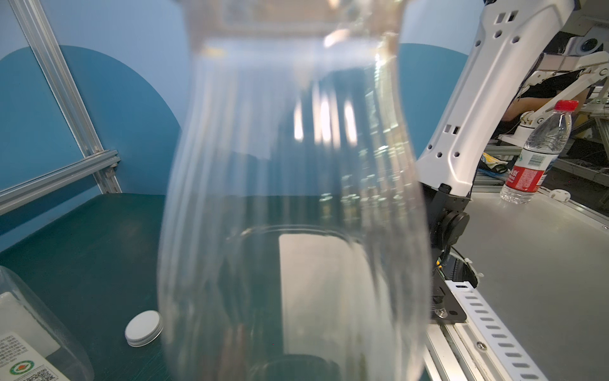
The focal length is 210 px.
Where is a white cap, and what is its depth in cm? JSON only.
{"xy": [144, 327], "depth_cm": 25.8}
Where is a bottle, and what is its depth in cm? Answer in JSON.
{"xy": [544, 144], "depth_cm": 49.9}
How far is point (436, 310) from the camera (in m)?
0.290
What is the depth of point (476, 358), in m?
0.249
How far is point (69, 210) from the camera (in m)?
0.495
